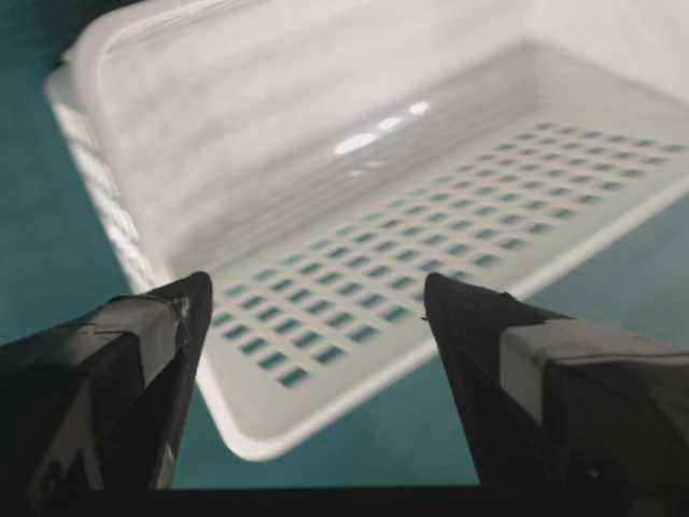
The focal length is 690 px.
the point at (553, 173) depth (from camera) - 0.340 m
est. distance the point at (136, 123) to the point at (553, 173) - 0.200 m
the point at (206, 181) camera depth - 0.314 m
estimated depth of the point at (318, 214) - 0.350 m
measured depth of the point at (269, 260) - 0.339 m
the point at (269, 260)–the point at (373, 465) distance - 0.155 m
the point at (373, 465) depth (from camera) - 0.413 m
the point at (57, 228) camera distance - 0.287 m
